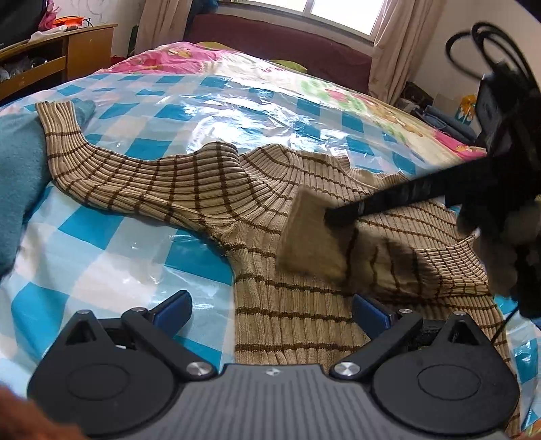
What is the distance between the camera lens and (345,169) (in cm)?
36.5

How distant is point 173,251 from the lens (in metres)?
0.195

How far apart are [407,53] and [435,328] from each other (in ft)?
7.861

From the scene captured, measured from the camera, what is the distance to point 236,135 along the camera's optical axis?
347 mm

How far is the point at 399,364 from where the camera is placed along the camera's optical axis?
57 millimetres

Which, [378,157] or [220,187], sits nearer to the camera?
[220,187]

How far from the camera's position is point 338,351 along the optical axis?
0.560 ft

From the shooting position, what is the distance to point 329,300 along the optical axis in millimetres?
203

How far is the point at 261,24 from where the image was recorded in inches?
63.63

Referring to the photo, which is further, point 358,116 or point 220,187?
point 358,116

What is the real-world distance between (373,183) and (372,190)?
22 millimetres

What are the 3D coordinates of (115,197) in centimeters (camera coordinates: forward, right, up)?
(20.0, -14.6, 3.5)

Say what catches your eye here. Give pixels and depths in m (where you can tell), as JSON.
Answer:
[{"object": "wooden shelf", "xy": [78, 47]}, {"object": "teal blanket", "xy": [17, 176]}, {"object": "curtained window", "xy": [342, 10]}, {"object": "blue-and-white checked plastic sheet", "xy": [112, 233], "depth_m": 0.188}, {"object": "pink floral quilt", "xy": [176, 57], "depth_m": 0.699}]

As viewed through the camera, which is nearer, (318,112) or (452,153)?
(318,112)

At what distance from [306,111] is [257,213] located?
0.395m

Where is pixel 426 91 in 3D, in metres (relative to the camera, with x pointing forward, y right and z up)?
(1.827, 1.507, 1.404)

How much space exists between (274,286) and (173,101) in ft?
1.190

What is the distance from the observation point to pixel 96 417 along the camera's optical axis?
3.4 cm
